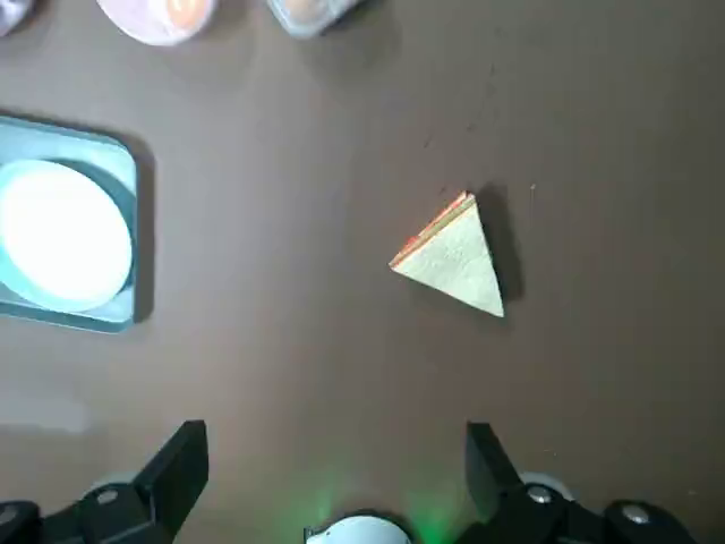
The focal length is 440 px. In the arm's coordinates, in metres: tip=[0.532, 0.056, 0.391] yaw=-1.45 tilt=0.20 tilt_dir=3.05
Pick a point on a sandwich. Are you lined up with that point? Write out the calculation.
Sandwich: at (453, 254)
Going straight down, the gripper lands at: (371, 220)
Gap right in the image ≈ 0.092 m
Gap up in the image ≈ -0.029 m
Image right, in the arm's axes = (cos(yaw), sin(yaw)) = (cos(-1.45), sin(-1.45)) = (0.121, -0.993)
Image up, in the arm's axes = (-sin(yaw), cos(yaw)) = (0.993, 0.121)
Move = gap right * image right + gap up * image up = 0.092 * (0.121, -0.993) + (-0.029) * (0.993, 0.121) = (-0.018, -0.095) m
Goal = tip + move = (0.532, 0.056) + (-0.018, -0.095) = (0.514, -0.039) m
Length of the move = sqrt((-0.018)^2 + (-0.095)^2) = 0.097 m
Lined up (within 0.02 m)? 0.097 >= 0.02, so no
